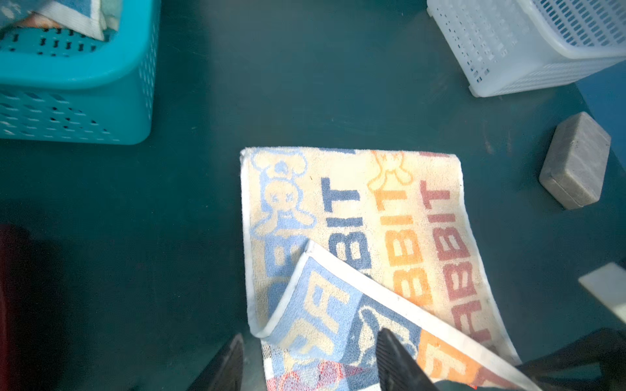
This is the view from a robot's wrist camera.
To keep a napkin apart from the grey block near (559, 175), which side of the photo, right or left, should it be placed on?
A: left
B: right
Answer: A: left
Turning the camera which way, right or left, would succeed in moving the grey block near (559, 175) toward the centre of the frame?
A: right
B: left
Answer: A: right
